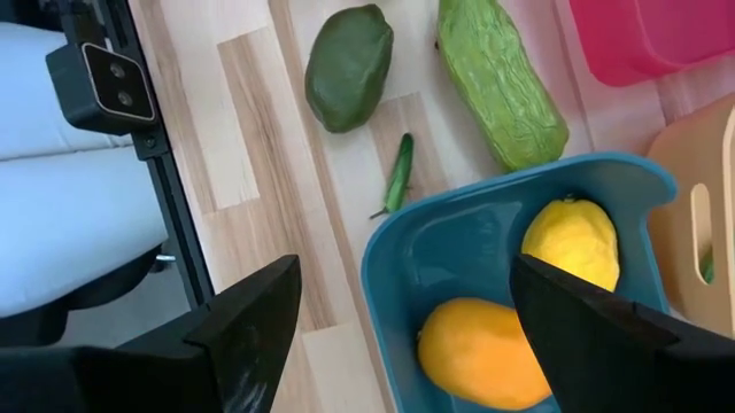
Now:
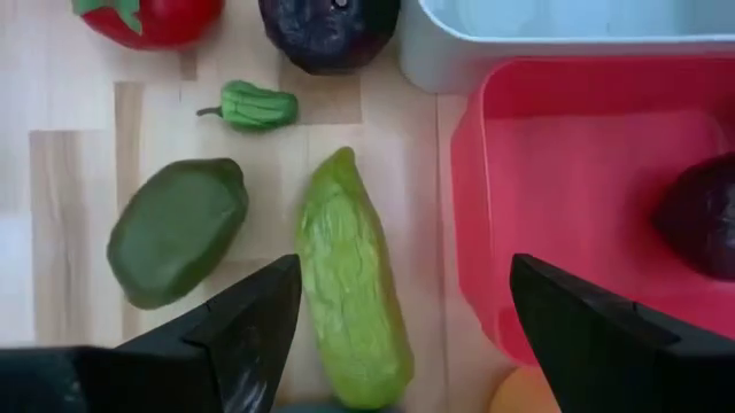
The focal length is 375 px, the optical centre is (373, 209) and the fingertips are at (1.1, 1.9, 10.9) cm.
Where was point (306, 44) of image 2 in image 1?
out of view
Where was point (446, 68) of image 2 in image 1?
out of view
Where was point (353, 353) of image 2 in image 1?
[516, 119]
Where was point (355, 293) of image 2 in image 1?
[504, 66]
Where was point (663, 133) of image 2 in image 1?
out of view
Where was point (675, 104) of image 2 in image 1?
out of view
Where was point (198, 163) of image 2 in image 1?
[352, 8]
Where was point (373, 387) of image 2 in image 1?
[539, 144]
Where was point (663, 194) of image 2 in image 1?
out of view
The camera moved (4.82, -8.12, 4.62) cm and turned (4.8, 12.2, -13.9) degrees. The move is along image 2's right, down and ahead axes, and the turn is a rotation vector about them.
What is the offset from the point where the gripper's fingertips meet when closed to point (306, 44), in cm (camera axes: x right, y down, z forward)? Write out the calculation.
Same point in image 1: out of view, so can't triangulate
Depth by eye: about 16.7 cm
Right of the camera = (x - centre x) * depth / focal length = (306 - 373) * 16.7 / 375 = -3.0 cm
Down from the camera = (y - centre y) * depth / focal length = (44 - 209) * 16.7 / 375 = -7.3 cm
Offset = (right, down, depth) - fingertips = (-3.0, -7.3, 16.7) - (1.1, 1.9, 10.9) = (-4.1, -9.2, 5.8) cm
Would closing now pinch that exact spot? no
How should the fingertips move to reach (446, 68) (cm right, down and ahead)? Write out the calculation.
Same point in image 1: out of view, so can't triangulate
Depth by eye: about 16.7 cm
Right of the camera = (x - centre x) * depth / focal length = (446 - 373) * 16.7 / 375 = 3.3 cm
Down from the camera = (y - centre y) * depth / focal length = (68 - 209) * 16.7 / 375 = -6.3 cm
Offset = (right, down, depth) - fingertips = (3.3, -6.3, 16.7) - (1.1, 1.9, 10.9) = (2.2, -8.2, 5.8) cm
Would closing now pinch that exact spot? no
